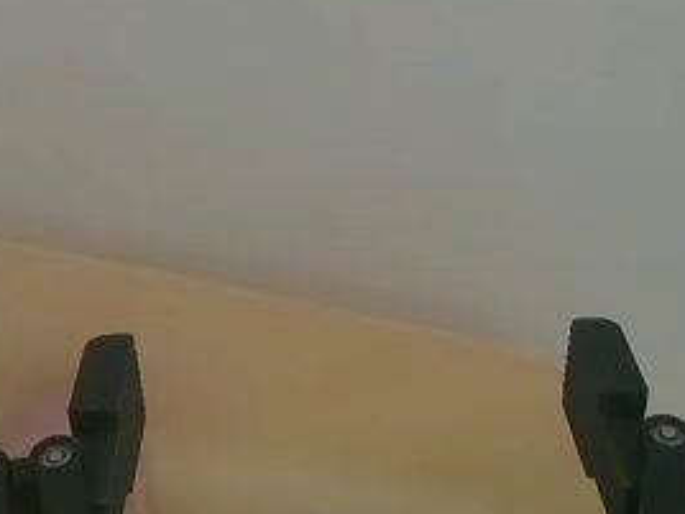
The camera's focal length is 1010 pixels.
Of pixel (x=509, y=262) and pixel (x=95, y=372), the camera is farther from pixel (x=509, y=262).
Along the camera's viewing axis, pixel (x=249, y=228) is 35.6 centimeters out.
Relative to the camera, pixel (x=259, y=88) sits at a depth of 32.6 centimeters.
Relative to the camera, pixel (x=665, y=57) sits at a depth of 31.9 centimeters.
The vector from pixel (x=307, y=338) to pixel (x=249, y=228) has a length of 4.7 centimeters.
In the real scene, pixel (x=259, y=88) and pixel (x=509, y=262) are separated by 11.4 centimeters, point to point.
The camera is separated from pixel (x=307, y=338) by 33.5 centimeters.
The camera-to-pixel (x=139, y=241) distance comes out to 35.5 centimeters.
